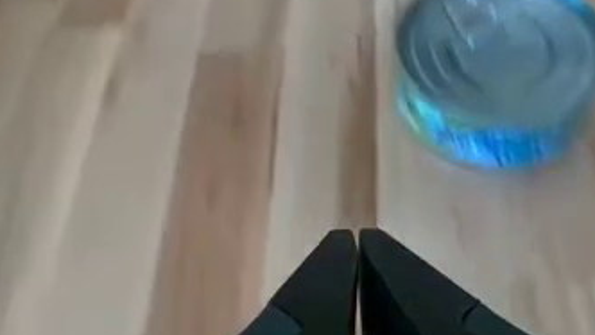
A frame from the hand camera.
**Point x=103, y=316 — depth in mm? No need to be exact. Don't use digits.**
Two hundred twenty-four millimetres.

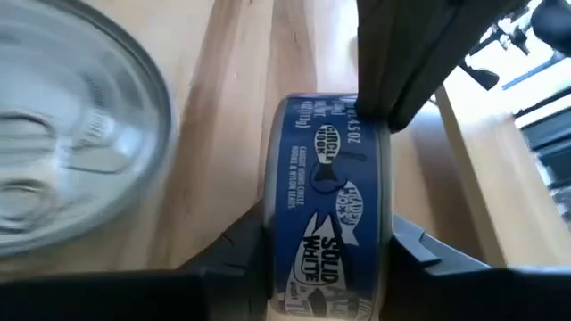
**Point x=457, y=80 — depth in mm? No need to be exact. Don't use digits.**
Three hundred one millimetres.

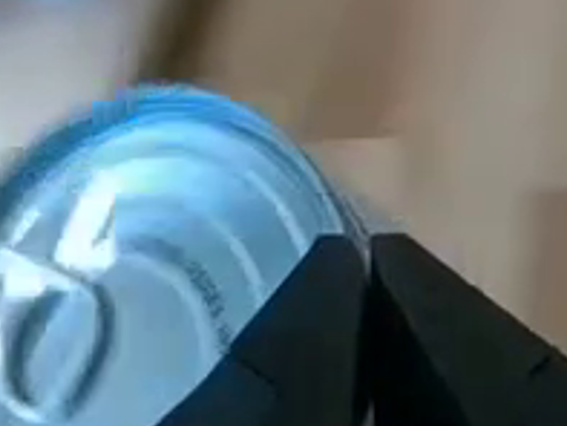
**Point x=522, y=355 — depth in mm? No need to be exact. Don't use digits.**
Seventy-five millimetres.

